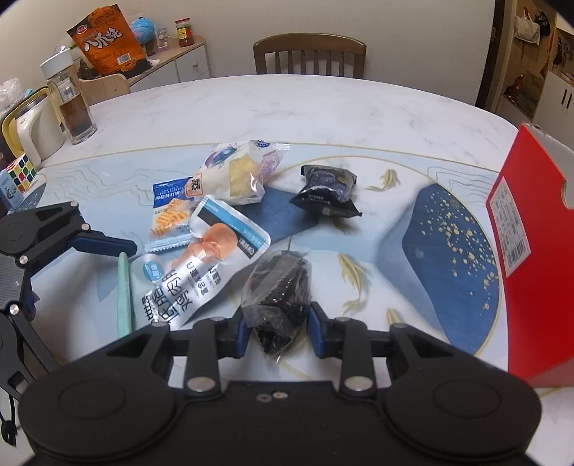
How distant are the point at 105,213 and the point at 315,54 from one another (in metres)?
1.05

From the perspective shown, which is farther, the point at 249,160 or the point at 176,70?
the point at 176,70

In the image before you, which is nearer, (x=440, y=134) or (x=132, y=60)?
(x=440, y=134)

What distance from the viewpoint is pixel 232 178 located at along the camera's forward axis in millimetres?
206

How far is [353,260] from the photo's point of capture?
0.20m

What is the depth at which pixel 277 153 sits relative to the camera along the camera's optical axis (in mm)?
245

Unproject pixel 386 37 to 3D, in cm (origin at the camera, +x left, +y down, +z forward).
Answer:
(-43.7, -86.6, 79.6)

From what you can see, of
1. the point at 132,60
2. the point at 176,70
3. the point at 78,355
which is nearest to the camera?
the point at 78,355

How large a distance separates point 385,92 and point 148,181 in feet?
1.47

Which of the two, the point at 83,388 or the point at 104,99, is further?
the point at 104,99

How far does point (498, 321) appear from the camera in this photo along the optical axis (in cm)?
15.7

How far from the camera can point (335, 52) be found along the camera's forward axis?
0.88 meters

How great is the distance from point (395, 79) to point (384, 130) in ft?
3.00

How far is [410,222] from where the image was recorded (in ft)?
0.74

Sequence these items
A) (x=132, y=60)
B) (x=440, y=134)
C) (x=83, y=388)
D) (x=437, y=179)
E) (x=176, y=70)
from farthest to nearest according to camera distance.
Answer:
(x=176, y=70)
(x=132, y=60)
(x=440, y=134)
(x=437, y=179)
(x=83, y=388)

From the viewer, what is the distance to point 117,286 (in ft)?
0.64

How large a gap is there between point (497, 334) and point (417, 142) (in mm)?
267

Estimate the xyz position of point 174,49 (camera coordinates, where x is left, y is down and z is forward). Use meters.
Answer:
(0.460, -0.841, 0.848)

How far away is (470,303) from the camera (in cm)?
17.0

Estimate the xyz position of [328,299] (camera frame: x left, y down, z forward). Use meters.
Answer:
(-0.033, 0.038, 0.183)

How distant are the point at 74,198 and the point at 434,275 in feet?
1.39

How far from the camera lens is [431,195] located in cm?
24.6

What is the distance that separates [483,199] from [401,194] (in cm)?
11.5
